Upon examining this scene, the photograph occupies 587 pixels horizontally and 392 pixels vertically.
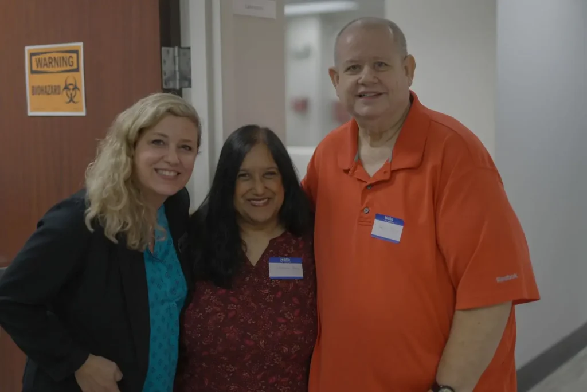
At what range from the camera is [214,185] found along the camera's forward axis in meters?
1.77

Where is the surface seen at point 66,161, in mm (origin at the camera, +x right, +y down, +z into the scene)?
(-808, -124, 2031)

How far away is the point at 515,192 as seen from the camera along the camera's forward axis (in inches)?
119

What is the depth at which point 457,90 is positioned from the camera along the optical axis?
2812mm

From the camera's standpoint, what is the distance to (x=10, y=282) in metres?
1.35

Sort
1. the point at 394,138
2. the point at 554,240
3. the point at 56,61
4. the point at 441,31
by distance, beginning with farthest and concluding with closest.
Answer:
the point at 554,240
the point at 441,31
the point at 56,61
the point at 394,138

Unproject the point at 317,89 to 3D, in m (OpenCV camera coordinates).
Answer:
(0.20, -0.90, 4.81)

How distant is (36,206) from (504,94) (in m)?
2.17

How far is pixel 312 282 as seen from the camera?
5.65 feet

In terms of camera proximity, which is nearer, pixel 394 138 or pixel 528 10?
pixel 394 138

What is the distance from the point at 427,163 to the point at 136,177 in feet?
2.56

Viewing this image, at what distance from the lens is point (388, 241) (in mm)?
1497

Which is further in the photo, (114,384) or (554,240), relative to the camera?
(554,240)

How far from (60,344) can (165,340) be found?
0.30 m

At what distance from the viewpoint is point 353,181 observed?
1.63 metres

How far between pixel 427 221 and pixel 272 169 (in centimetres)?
53

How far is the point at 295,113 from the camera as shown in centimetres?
475

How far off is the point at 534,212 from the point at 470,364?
204 centimetres

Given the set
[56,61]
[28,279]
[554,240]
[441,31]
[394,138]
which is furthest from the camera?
[554,240]

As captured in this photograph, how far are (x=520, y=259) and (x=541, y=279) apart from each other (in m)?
2.18

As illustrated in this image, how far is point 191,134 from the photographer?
157cm

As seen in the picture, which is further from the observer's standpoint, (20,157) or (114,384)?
(20,157)

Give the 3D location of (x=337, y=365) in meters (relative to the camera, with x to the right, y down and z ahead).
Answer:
(0.13, 0.48, 1.61)
